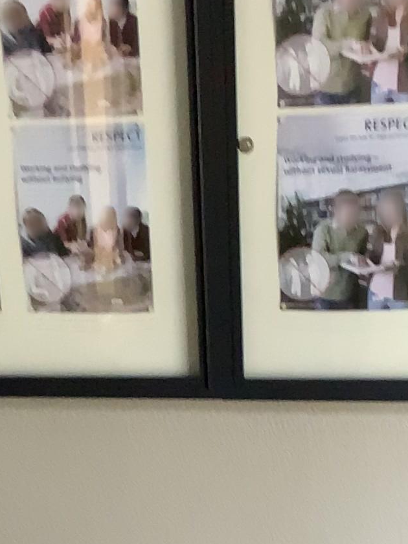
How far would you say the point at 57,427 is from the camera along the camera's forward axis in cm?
244

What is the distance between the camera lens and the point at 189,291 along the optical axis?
91.6 inches

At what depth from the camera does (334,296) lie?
2.28m

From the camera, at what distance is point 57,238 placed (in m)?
2.35

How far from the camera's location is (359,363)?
2310mm

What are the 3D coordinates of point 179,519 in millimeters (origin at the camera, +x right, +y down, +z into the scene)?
(-59, 595, 2444)

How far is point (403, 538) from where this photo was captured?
237 cm

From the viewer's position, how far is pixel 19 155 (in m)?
2.32

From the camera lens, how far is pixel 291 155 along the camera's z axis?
2.24 metres

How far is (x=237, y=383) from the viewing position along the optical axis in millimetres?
2355
